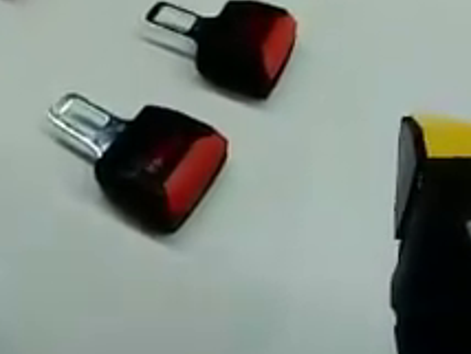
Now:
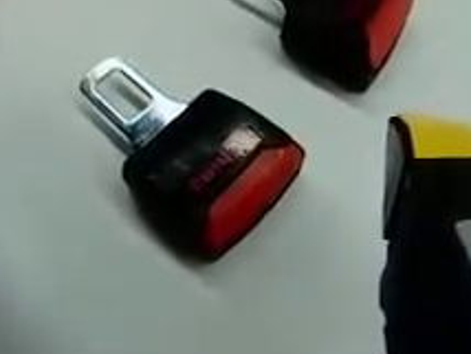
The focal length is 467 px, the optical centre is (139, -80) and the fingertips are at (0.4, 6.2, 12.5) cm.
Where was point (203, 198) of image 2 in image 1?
[160, 180]
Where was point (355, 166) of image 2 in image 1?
[267, 150]
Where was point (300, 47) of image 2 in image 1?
[212, 71]
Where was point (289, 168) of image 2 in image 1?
[219, 153]
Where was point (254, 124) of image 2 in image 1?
[189, 124]
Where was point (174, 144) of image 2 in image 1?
[130, 145]
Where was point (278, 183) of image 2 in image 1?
[213, 165]
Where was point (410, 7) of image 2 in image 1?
[295, 33]
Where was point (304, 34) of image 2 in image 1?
[214, 61]
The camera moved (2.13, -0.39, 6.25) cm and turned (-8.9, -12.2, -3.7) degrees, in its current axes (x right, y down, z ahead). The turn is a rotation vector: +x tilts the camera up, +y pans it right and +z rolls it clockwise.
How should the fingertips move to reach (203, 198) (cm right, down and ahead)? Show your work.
Same point in image 1: (160, 180)
Lens distortion: large, but it has little effect on this depth
Corrected for the turn = (160, 180) rotated by (8.9, 12.2, 3.7) degrees = (243, 101)
Shift in y = 101 - 198 = -97 px
Pixels from centre = 101 - (-80) = 181 px
Depth = (focal length × move down - pixels from centre × move ahead) / shift = (467 × (-0.39) - 181 × 6.25) / (-97) = (-182.13 - 1131.25) / (-97) = -1313.38 / (-97) = 13.5 cm
Right of the camera ≈ 2.1 cm
Down from the camera ≈ 9.3 cm
From the fingertips = (right, down, depth) - fingertips = (2.1, 9.3, 13.5) - (0.4, 6.2, 12.5) = (1.7, 3.1, 1.0) cm
If I closed now, would that point be between the fingertips? no
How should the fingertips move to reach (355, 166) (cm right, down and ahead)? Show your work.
Same point in image 1: (267, 150)
Lens distortion: too large to triangulate
Estimated depth ≈ 15.0 cm
Right of the camera ≈ 8.5 cm
Down from the camera ≈ 9.6 cm
From the fingertips = (right, down, depth) - fingertips = (8.5, 9.6, 15.0) - (0.4, 6.2, 12.5) = (8.1, 3.4, 2.5) cm
If I closed now, would that point be between the fingertips? no
